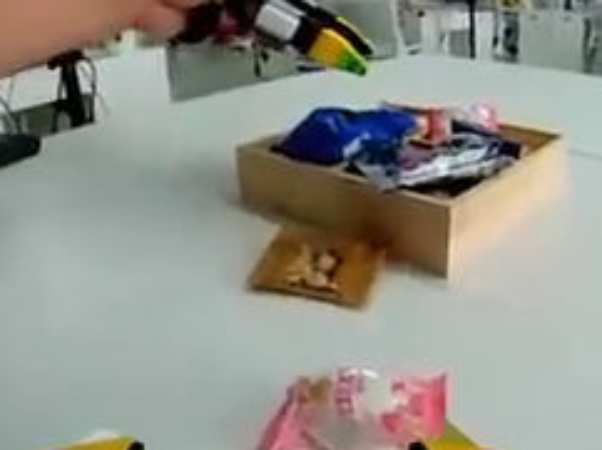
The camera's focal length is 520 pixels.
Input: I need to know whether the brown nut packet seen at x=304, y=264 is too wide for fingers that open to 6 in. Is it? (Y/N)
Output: N
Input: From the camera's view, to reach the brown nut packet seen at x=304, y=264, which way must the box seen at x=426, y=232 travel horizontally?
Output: left
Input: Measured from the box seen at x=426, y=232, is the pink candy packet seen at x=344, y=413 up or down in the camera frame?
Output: down
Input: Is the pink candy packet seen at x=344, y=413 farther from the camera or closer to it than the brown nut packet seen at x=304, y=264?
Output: closer
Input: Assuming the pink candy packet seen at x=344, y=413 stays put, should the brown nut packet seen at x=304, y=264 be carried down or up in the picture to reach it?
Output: down
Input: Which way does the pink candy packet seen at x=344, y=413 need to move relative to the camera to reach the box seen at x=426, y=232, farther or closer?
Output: farther
